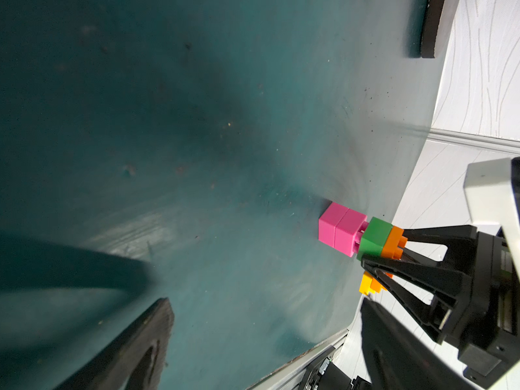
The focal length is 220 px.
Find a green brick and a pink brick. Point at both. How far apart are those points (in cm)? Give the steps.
Green brick: pixel (378, 230), depth: about 20.7 cm
Pink brick: pixel (334, 213), depth: about 21.7 cm
Difference in the image plane: about 4.1 cm
Depth difference = 21.7 - 20.7 = 1.0 cm
Distance = sqrt(difference in the image plane^2 + depth difference^2) = sqrt(4.1^2 + 1.0^2) = 4.2 cm
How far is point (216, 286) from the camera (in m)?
0.129
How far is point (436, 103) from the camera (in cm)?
68.5
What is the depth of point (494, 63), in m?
0.529
